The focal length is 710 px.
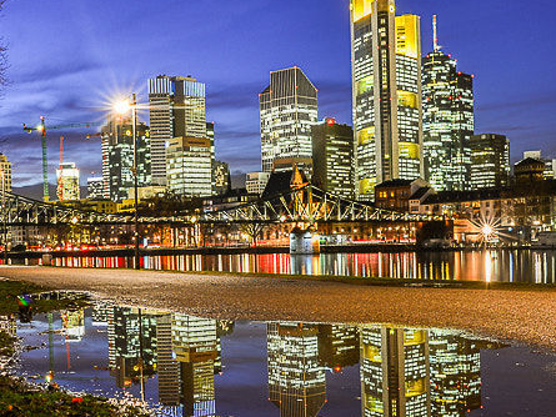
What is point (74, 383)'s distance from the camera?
7377 mm

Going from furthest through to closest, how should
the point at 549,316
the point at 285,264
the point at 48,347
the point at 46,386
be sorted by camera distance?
the point at 285,264 > the point at 549,316 > the point at 48,347 > the point at 46,386

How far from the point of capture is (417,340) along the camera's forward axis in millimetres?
10632

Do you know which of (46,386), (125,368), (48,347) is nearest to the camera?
(46,386)

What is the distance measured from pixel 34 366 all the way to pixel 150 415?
2781mm

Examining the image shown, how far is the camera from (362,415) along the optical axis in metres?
6.28

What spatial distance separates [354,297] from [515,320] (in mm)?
4666

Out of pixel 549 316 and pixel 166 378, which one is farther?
pixel 549 316

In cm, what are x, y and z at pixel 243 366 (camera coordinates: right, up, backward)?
(-44, -191, -866)

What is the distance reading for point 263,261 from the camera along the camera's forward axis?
77.9 meters

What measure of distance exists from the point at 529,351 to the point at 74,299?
11681 mm

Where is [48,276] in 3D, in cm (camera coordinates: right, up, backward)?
(-993, -296, -2979)

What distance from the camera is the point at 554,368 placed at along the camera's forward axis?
870 centimetres

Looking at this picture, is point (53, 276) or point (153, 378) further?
point (53, 276)

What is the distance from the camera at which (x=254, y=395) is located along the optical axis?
7115 mm

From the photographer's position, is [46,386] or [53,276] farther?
[53,276]

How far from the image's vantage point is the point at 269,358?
9.26 meters

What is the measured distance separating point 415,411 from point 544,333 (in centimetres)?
584

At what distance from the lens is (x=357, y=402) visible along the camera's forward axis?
264 inches

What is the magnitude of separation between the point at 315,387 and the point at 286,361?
162cm

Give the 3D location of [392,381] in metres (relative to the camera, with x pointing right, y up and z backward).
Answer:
(1.16, -1.80, -7.68)

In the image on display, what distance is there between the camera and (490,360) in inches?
363

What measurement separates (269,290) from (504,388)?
43.0 ft
